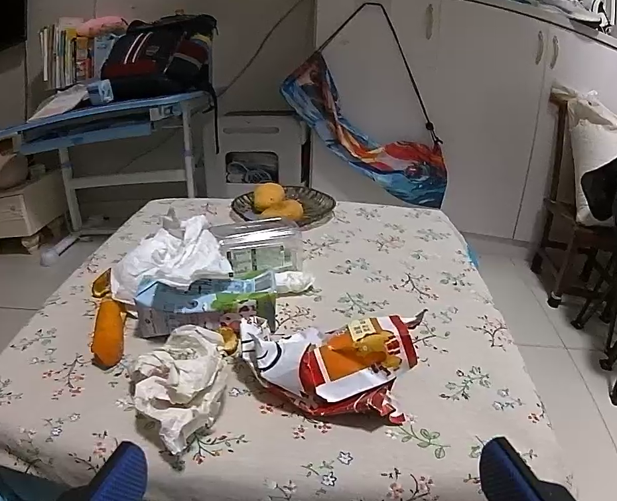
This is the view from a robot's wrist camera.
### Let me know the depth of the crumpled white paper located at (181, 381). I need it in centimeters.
24.8 centimeters or so.

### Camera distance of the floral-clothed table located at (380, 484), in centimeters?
Around 21.3 centimeters.

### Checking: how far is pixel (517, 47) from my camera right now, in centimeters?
114.5 centimeters from the camera.

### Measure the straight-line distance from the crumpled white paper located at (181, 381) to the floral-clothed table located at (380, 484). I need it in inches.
Around 5.7 inches.

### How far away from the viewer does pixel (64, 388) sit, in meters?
About 0.275 meters from the camera.

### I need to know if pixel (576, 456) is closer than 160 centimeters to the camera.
Yes.

